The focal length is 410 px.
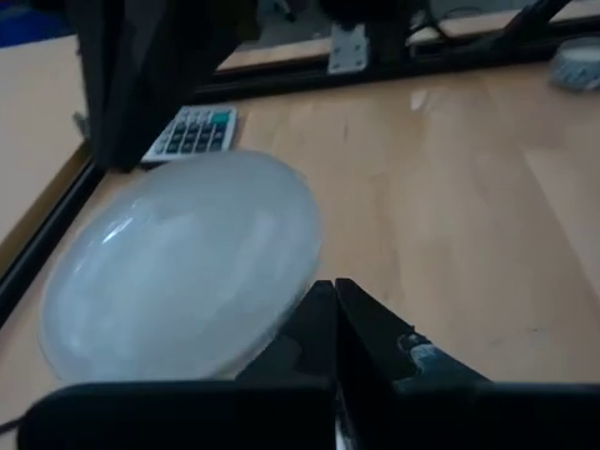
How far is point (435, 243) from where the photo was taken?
1.088 ft

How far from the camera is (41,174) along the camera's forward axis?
51.6cm

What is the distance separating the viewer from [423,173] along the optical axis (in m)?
0.396

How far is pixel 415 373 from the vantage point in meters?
0.061

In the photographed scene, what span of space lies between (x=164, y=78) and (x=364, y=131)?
1.147ft

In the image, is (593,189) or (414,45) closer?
(593,189)

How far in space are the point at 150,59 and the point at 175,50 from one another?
0.034 ft

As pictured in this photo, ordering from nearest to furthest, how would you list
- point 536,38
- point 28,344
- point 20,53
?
1. point 28,344
2. point 536,38
3. point 20,53

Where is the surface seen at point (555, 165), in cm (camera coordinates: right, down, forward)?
(23.5, -5.5, 37.2)

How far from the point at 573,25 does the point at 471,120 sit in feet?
0.712

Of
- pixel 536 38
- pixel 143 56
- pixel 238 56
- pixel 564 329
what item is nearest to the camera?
pixel 143 56

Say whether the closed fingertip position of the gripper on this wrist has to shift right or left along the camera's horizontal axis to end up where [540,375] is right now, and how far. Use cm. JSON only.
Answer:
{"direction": "right", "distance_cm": 13.7}

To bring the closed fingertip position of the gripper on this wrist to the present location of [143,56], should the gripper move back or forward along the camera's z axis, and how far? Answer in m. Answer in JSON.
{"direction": "forward", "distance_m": 0.024}

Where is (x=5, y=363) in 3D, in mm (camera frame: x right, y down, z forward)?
(-235, 110, 317)

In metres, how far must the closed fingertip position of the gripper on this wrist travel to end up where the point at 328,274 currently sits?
0.218

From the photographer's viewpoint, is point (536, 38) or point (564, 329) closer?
point (564, 329)

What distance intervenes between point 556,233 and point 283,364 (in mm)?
328

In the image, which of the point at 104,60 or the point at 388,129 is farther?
the point at 388,129

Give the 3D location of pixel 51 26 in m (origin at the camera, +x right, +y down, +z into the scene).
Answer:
(-1.643, -1.311, 2.653)

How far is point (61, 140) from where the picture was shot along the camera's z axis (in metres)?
0.578

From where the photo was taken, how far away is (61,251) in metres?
0.403

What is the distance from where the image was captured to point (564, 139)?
39.7cm

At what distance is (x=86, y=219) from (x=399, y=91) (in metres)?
0.401

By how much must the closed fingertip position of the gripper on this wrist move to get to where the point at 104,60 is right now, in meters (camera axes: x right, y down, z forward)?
(-0.077, -0.077, 0.030)

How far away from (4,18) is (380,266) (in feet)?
10.350

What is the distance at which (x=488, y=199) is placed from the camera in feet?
1.170

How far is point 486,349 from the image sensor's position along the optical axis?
26.1 centimetres
